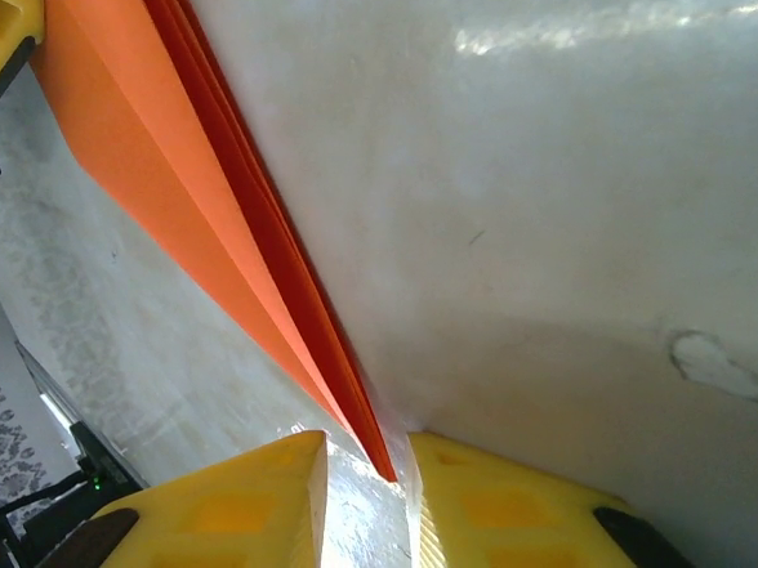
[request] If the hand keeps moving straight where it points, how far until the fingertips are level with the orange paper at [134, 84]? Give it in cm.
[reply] ~4.8 centimetres
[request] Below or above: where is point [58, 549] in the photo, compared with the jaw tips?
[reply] below
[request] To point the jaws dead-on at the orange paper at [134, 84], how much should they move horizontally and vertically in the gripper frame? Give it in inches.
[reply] 2.0 inches to the left and 2.4 inches up
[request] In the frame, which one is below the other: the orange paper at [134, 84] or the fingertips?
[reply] the fingertips
